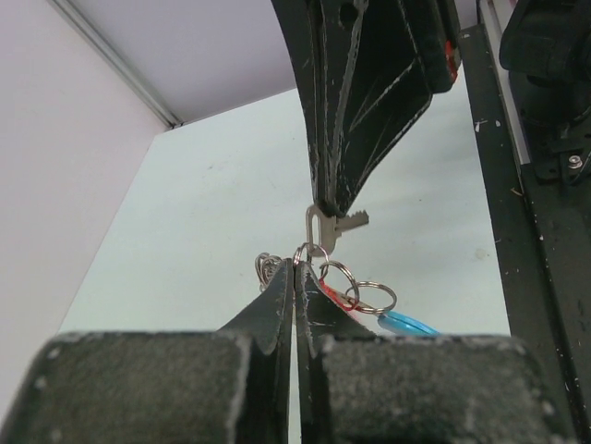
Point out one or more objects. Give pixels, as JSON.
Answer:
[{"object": "silvery key", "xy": [346, 222]}]

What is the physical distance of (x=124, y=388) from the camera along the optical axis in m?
0.032

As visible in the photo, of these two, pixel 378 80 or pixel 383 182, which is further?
pixel 383 182

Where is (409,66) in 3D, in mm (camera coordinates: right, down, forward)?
(53, -75, 171)

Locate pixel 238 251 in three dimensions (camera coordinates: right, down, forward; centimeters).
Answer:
(-9.0, 4.0, 54.5)

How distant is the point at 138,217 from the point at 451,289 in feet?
1.962

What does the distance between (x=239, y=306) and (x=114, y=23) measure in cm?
68.1

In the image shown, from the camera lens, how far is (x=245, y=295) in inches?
19.35

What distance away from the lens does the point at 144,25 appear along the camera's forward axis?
29.67 inches

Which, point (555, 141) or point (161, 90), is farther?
point (161, 90)

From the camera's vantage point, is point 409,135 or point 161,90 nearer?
point 409,135

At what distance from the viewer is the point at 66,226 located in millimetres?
677

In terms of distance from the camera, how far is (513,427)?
0.030m

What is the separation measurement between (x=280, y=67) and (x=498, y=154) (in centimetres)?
51.1

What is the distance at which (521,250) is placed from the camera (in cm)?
37.1

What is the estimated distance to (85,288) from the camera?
0.669 metres

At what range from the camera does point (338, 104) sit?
0.155 m

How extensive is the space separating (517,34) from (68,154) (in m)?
0.753
